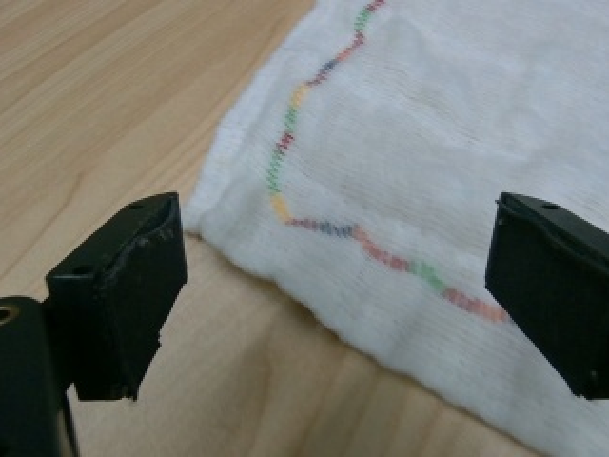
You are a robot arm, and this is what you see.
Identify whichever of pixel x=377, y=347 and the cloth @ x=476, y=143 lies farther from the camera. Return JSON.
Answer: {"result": "cloth @ x=476, y=143"}
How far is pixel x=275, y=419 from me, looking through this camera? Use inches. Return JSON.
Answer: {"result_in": 4.7}
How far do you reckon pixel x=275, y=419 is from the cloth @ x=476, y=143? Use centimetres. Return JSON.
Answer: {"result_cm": 12.1}
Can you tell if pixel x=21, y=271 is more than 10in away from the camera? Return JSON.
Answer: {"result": false}
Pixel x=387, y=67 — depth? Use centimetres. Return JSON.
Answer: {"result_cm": 17.7}
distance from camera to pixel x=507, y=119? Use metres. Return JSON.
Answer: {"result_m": 0.160}
